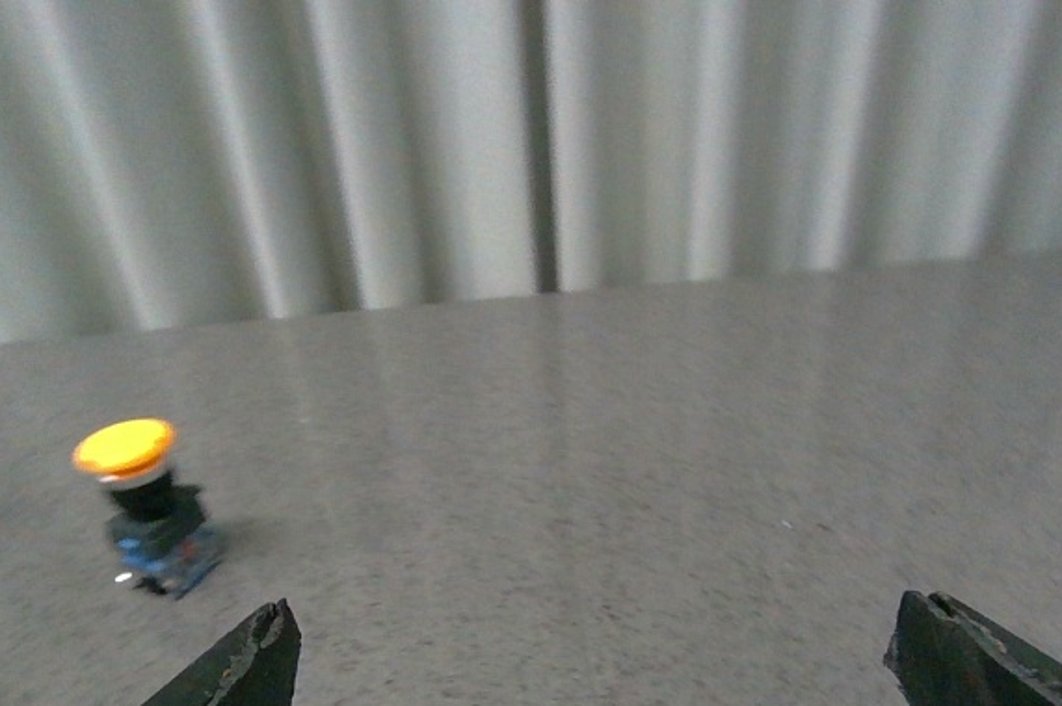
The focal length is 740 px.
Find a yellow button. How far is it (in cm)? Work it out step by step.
Position in the image: (123, 450)
Edge pixels: (75, 465), (174, 433)
Size in the image = √((174 - 75)² + (465 - 433)²) = 104 px
Physical size ≈ 4.1 cm
Depth = focal length · physical size / size in the image = 740 · 4.1 / 104 = 29.2 cm
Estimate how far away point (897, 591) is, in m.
0.32
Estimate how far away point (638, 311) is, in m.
0.61
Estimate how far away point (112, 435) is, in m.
0.32
